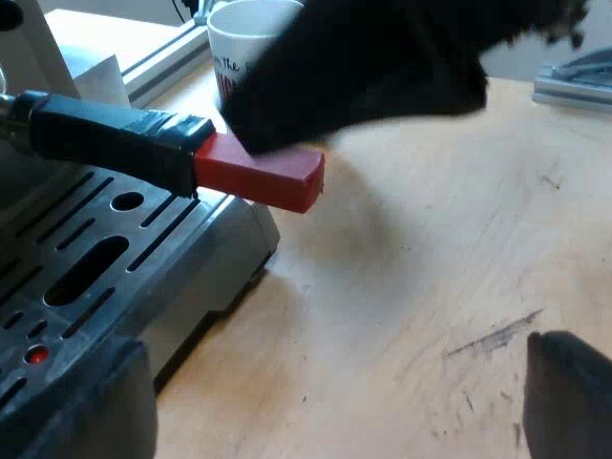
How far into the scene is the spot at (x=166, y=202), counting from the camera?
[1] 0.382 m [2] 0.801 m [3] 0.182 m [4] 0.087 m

1

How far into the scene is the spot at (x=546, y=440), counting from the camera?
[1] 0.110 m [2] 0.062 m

1

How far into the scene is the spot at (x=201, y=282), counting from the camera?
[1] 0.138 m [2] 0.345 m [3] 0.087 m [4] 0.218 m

2

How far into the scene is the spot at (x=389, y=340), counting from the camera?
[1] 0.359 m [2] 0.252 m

1

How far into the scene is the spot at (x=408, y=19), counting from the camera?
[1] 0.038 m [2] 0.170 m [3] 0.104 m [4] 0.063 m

2

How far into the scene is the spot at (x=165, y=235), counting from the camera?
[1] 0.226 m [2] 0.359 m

2

